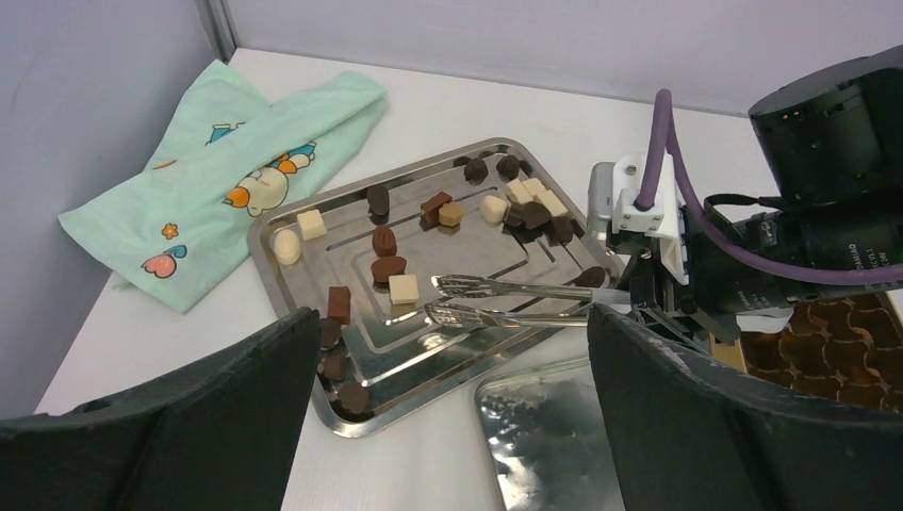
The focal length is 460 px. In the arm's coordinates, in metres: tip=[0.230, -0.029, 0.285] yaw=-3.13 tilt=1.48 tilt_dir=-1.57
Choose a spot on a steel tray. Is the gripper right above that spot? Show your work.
Steel tray: pixel (415, 359)
Going straight down, the gripper lands at: (420, 468)
Gap right in the picture ≈ -0.008 m
Gap up in the picture ≈ 0.093 m
Picture right, in the arm's axes = (cos(yaw), sin(yaw)) = (cos(-3.13), sin(-3.13)) = (-1.000, -0.012)
Picture up, in the arm's axes = (-sin(yaw), cos(yaw)) = (0.012, -1.000)
Move = gap right · picture right + gap up · picture up = -0.008 · (-1.000, -0.012) + 0.093 · (0.012, -1.000) = (0.009, -0.093) m
New position = tip + move = (0.230, -0.029) + (0.009, -0.093) = (0.239, -0.122) m
Length of the move = √(0.009² + (-0.093)²) = 0.093 m
Lined up (within 0.02 m)? 0.093 ≥ 0.02, so no
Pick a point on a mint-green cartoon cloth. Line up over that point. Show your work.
Mint-green cartoon cloth: pixel (161, 228)
Going straight down, the gripper lands at: (420, 468)
Gap right in the picture ≈ -0.261 m
Gap up in the picture ≈ 0.203 m
Picture right, in the arm's axes = (cos(yaw), sin(yaw)) = (cos(-3.13), sin(-3.13)) = (-1.000, -0.012)
Picture up, in the arm's axes = (-sin(yaw), cos(yaw)) = (0.012, -1.000)
Move = gap right · picture right + gap up · picture up = -0.261 · (-1.000, -0.012) + 0.203 · (0.012, -1.000) = (0.263, -0.200) m
New position = tip + move = (0.230, -0.029) + (0.263, -0.200) = (0.493, -0.229) m
Length of the move = √(0.263² + (-0.200)²) = 0.330 m
Lined up already (within 0.02 m)? 0.330 ≥ 0.02, so no
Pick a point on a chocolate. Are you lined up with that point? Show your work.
Chocolate: pixel (387, 266)
Going straight down, the gripper lands at: (420, 468)
Gap right in the picture ≈ -0.042 m
Gap up in the picture ≈ 0.184 m
Picture right, in the arm's axes = (cos(yaw), sin(yaw)) = (cos(-3.13), sin(-3.13)) = (-1.000, -0.012)
Picture up, in the arm's axes = (-sin(yaw), cos(yaw)) = (0.012, -1.000)
Move = gap right · picture right + gap up · picture up = -0.042 · (-1.000, -0.012) + 0.184 · (0.012, -1.000) = (0.044, -0.183) m
New position = tip + move = (0.230, -0.029) + (0.044, -0.183) = (0.274, -0.212) m
Length of the move = √(0.044² + (-0.183)²) = 0.188 m
Lined up (within 0.02 m)? 0.188 ≥ 0.02, so no
